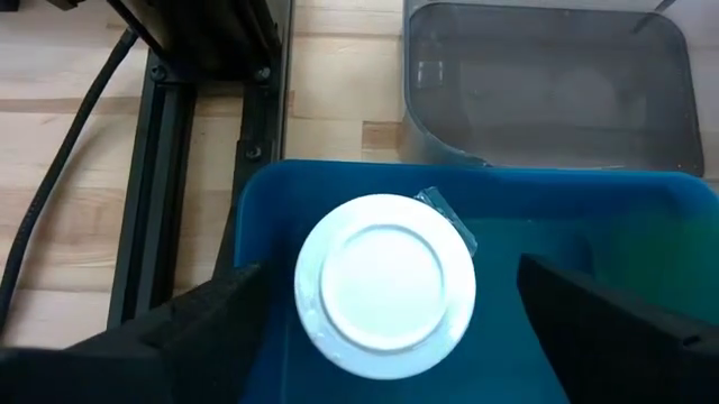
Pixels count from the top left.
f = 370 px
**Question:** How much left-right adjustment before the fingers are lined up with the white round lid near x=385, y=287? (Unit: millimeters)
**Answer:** That's 4 millimetres to the left.

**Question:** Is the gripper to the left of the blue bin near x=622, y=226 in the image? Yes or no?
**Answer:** Yes

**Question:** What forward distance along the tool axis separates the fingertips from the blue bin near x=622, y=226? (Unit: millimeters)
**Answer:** About 73 millimetres.

